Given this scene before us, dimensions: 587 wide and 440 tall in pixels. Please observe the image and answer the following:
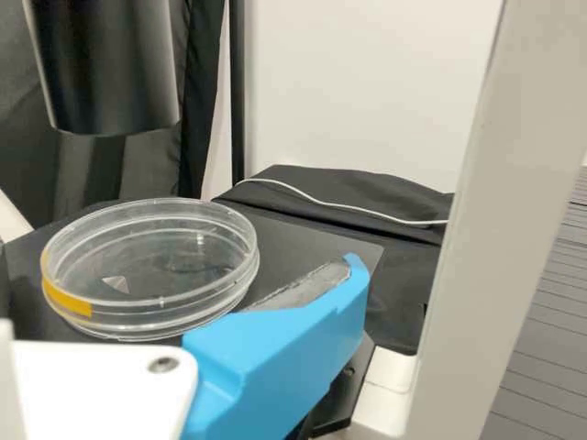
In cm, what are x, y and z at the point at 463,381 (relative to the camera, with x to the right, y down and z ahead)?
(4.9, 4.7, 12.0)

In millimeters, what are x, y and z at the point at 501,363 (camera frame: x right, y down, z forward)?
(57, 39, 113)

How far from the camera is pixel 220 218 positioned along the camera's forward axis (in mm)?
219

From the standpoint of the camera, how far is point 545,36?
0.081 metres

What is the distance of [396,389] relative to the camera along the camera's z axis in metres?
0.160

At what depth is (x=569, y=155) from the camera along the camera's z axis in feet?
0.287

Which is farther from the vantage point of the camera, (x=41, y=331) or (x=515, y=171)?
(x=41, y=331)

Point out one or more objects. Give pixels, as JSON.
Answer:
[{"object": "dish", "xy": [148, 266]}]

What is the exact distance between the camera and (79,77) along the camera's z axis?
5.21 inches

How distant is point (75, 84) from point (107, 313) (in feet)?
0.260

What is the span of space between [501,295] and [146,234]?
0.164 m

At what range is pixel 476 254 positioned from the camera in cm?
10.3

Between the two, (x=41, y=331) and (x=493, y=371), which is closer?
(x=493, y=371)

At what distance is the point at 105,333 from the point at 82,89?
8.7 cm

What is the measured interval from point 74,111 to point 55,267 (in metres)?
0.067

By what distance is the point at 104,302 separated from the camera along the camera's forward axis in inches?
5.96

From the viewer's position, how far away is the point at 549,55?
0.082 m
